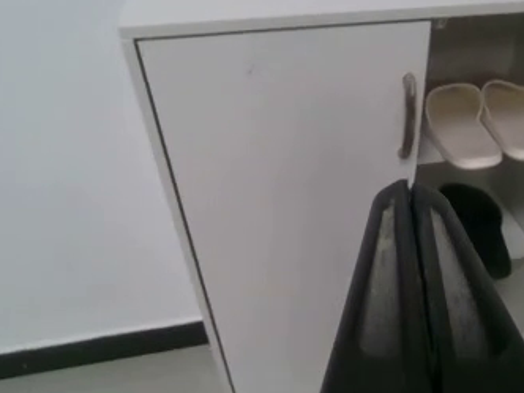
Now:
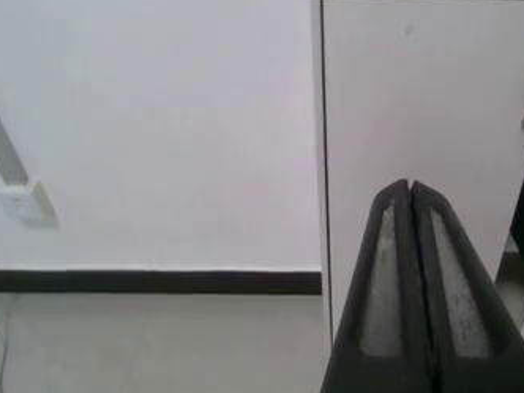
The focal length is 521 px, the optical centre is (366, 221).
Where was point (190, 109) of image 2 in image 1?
[29, 167]
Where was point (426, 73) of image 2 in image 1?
[282, 114]
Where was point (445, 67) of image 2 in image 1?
[302, 104]
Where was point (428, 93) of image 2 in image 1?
[288, 135]
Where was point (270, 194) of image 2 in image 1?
[147, 247]
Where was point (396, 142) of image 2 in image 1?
[263, 192]
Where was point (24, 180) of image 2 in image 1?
out of view
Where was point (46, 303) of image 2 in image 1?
out of view
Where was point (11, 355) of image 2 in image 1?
out of view
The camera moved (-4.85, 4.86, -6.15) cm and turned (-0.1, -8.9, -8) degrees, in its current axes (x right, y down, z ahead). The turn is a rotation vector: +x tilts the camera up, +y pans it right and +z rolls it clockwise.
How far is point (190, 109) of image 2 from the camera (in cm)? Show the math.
Same point in image 1: (29, 167)
Lens distortion: small
Corrected for the turn = (29, 167) rotated by (0.1, 8.9, 8) degrees = (143, 133)
Disparity in x = 143 − 190 = -47 px
Pixels from centre = 143 − 366 = -223 px
Depth = (focal length × move right − pixels from centre × move ahead) ÷ disparity = (521 × (-4.85) − (-223) × (-6.15)) ÷ (-47) = (-2526.85 − 1371.45) ÷ (-47) = -3898.3 ÷ (-47) = 82.9 cm
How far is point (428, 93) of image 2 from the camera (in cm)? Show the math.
Same point in image 1: (288, 135)
Lens distortion: small
Corrected for the turn = (288, 135) rotated by (0.1, 8.9, 8) degrees = (382, 131)
Disparity in x = 382 − 428 = -46 px
Pixels from centre = 382 − 366 = 16 px
Depth = (focal length × move right − pixels from centre × move ahead) ÷ disparity = (521 × (-4.85) − 16 × (-6.15)) ÷ (-46) = (-2526.85 − (-98.4)) ÷ (-46) = -2428.45 ÷ (-46) = 52.8 cm
